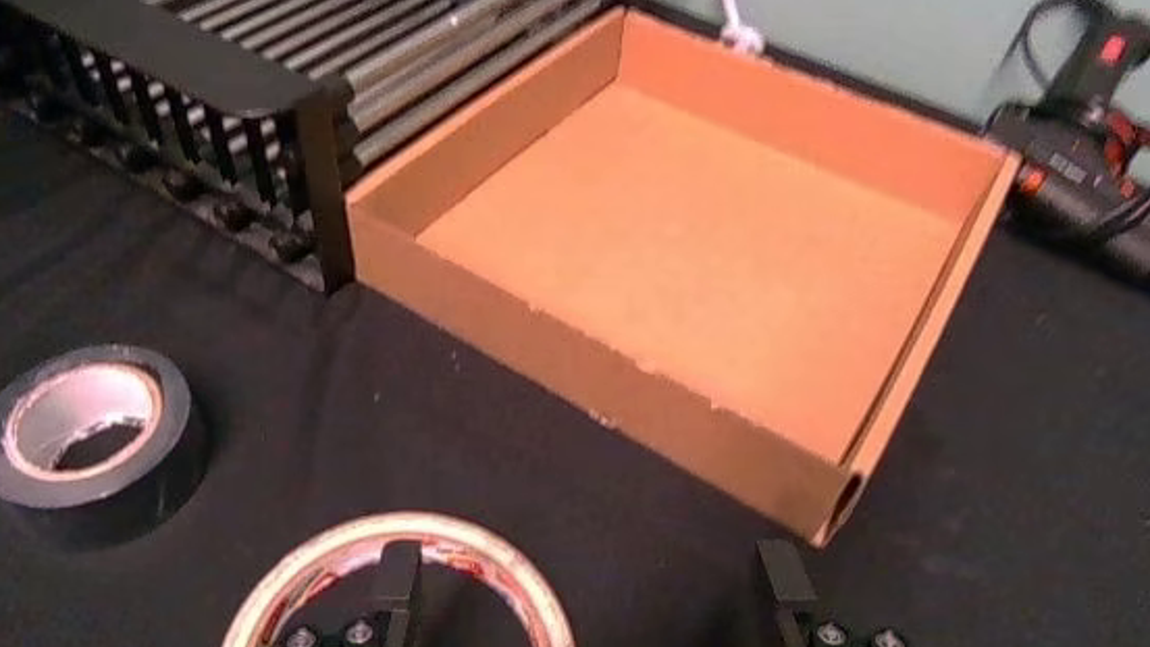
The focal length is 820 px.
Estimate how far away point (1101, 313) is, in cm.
33.6
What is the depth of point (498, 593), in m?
0.237
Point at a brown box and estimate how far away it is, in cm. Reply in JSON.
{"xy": [718, 246], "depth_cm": 34.9}
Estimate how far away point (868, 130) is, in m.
0.373
